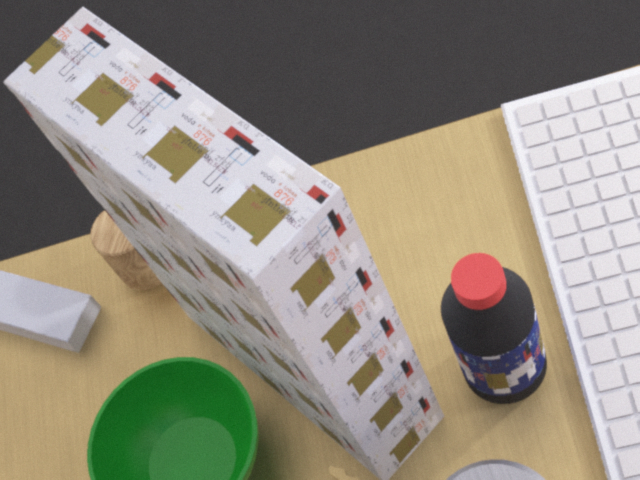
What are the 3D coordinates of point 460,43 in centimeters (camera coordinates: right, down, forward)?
(22.9, -32.0, 201.6)

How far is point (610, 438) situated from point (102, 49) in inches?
15.04

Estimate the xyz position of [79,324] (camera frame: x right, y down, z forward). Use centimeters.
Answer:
(-17.3, 6.1, 89.2)

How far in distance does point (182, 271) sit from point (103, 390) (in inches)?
8.03

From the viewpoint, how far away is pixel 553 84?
6.339ft

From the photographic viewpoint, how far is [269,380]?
82.2 centimetres

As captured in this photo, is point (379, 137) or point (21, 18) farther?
point (21, 18)

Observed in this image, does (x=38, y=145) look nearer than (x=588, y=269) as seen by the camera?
No

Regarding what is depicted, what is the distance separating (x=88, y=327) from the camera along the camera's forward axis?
35.58 inches

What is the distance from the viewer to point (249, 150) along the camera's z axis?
1.919ft

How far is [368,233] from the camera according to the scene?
0.888 m

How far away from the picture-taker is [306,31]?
211.1cm

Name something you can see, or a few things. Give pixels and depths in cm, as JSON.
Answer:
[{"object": "box", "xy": [235, 236], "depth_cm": 56.3}]

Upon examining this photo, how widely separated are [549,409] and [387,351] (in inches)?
6.08

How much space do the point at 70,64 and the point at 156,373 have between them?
0.263 metres

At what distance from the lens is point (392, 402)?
73.3 cm

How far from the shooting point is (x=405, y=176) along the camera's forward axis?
2.963ft

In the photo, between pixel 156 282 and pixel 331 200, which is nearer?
pixel 331 200
